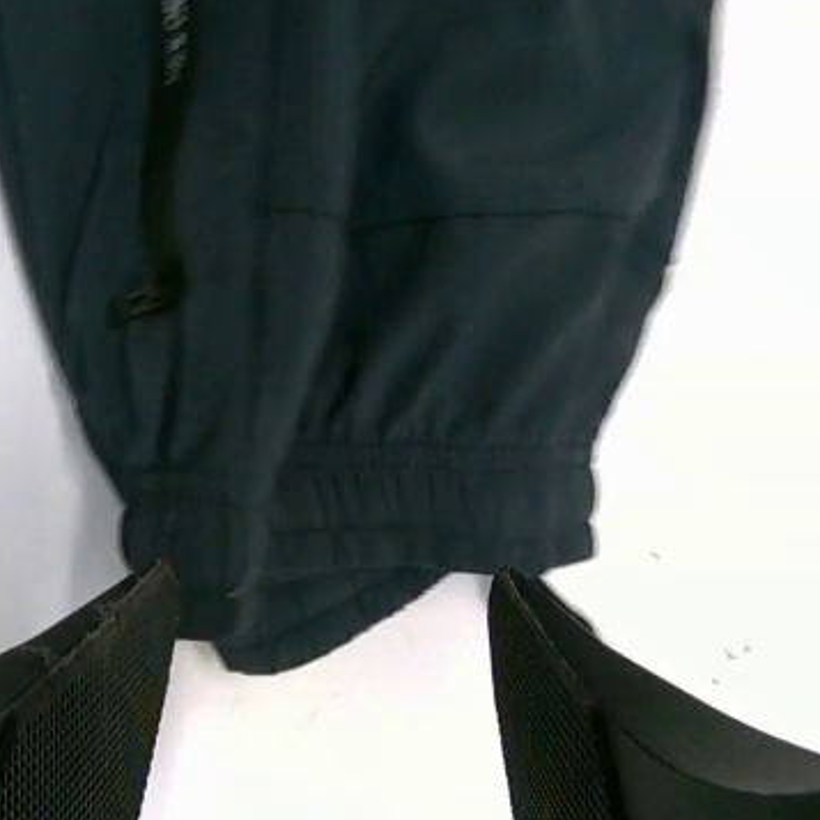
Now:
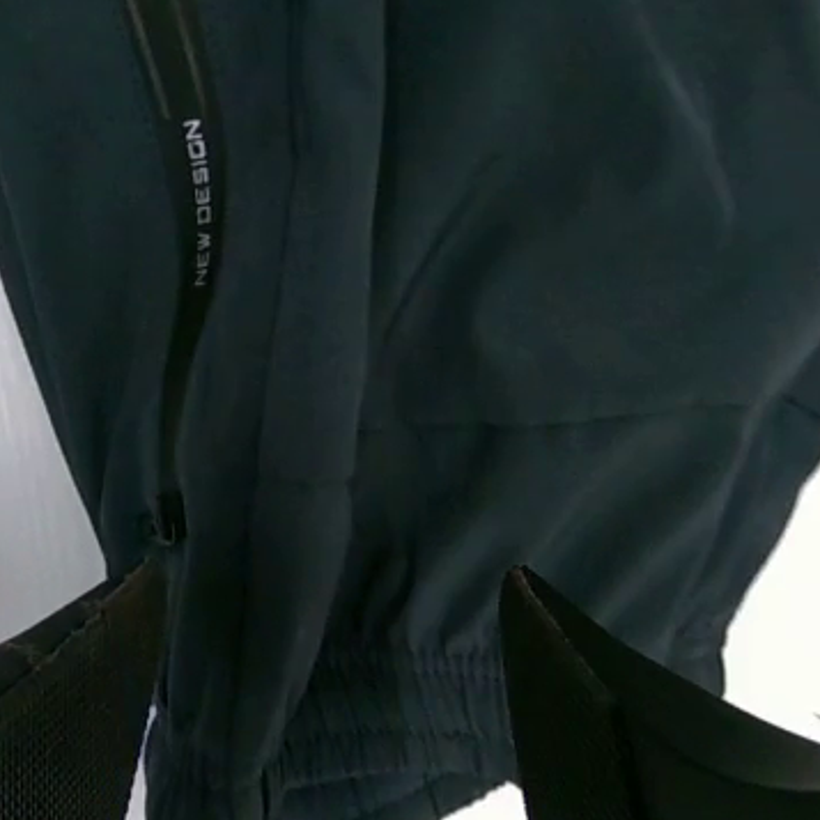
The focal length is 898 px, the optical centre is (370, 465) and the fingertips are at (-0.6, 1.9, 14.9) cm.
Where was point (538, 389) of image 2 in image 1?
[474, 173]
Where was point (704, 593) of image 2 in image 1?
[584, 399]
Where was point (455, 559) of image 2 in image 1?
[398, 343]
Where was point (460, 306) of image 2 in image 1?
[398, 116]
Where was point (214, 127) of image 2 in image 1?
out of view
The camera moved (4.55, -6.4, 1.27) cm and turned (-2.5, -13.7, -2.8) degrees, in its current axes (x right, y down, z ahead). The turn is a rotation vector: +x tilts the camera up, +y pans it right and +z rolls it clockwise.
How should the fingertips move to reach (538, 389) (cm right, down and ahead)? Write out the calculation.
Match in image 1: (474, 173)
Lens distortion: small
Corrected for the turn = (474, 173) rotated by (2.5, 13.7, 2.8) degrees = (723, 121)
Parallax in y = 121 - 389 = -268 px
Pixels from centre = 121 - 465 = -344 px
Depth = (focal length * move down - pixels from centre * move ahead) / parallax = (898 * (-6.4) - (-344) * 1.27) / (-268) = (-5747.2 - (-436.88)) / (-268) = -5310.32 / (-268) = 19.8 cm
Right of the camera = (x - centre x) * depth / focal length = (538 - 370) * 19.8 / 898 = 3.7 cm
Down from the camera = (y - centre y) * depth / focal length = (389 - 465) * 19.8 / 898 = -1.7 cm
Offset = (right, down, depth) - fingertips = (3.7, -1.7, 19.8) - (-0.6, 1.9, 14.9) = (4.3, -3.6, 4.9) cm
Is that point where the fingertips would close? no
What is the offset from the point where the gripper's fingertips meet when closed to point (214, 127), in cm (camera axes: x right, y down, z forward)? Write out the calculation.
Match in image 1: out of view, so can't triangulate
Depth ≈ 17.6 cm
Right of the camera = (x - centre x) * depth / focal length = (214 - 370) * 17.6 / 898 = -3.1 cm
Down from the camera = (y - centre y) * depth / focal length = (127 - 465) * 17.6 / 898 = -6.6 cm
Offset = (right, down, depth) - fingertips = (-3.1, -6.6, 17.6) - (-0.6, 1.9, 14.9) = (-2.5, -8.5, 2.7) cm
Is that point where the fingertips would close? no
